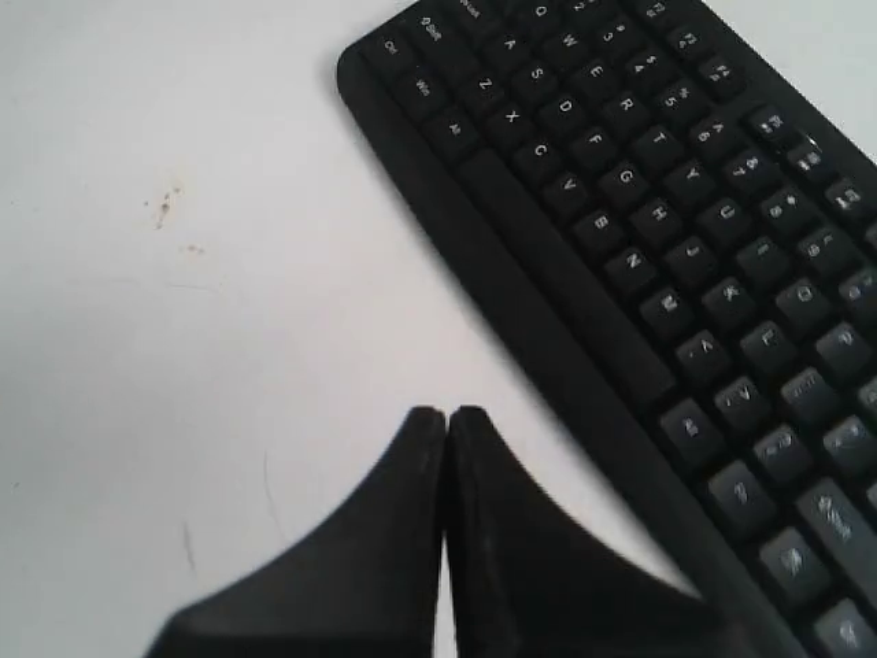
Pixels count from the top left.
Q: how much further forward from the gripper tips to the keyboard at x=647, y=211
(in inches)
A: 5.6 in
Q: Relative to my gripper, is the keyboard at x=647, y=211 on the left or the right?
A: Right
